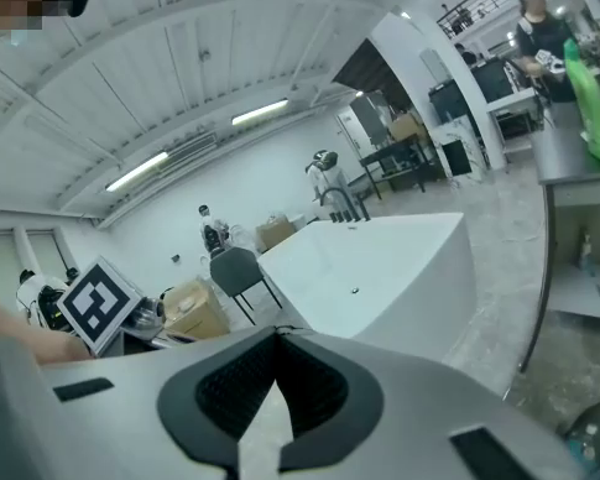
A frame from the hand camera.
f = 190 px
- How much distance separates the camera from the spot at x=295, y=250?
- 177.6 centimetres
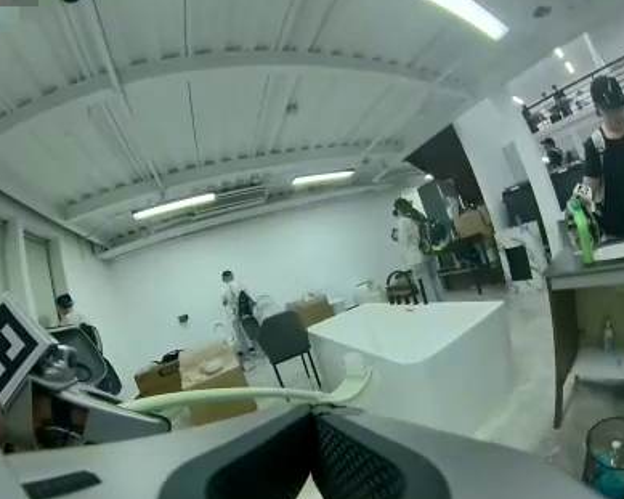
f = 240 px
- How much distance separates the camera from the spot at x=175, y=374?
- 257.5 centimetres
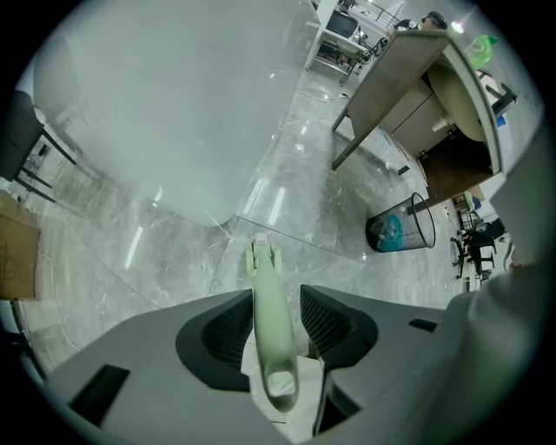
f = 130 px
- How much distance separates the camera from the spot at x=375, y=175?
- 75.1 centimetres
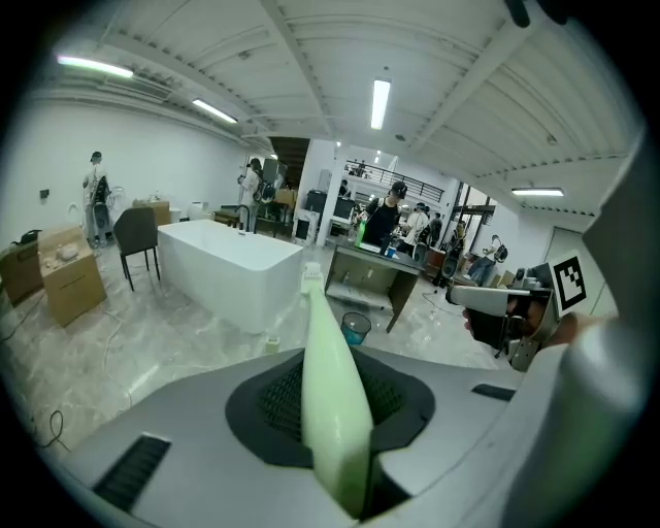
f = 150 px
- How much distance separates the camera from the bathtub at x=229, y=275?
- 95.8 centimetres
